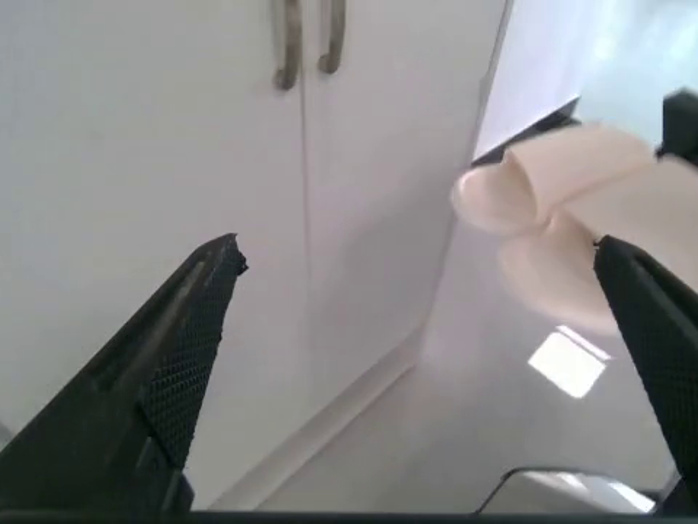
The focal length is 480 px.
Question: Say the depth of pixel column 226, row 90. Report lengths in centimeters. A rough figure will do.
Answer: Pixel column 226, row 90 sits about 28 cm away.

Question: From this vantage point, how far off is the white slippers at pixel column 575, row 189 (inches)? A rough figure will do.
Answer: It's about 8 in away.

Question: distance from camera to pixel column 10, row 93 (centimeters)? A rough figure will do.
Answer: Depth: 20 cm.

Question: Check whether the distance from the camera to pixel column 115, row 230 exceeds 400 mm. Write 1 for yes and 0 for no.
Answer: 0

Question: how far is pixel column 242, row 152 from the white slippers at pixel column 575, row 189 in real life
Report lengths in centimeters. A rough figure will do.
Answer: That's roughly 20 cm.

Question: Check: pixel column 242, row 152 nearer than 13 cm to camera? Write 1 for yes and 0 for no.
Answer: 0

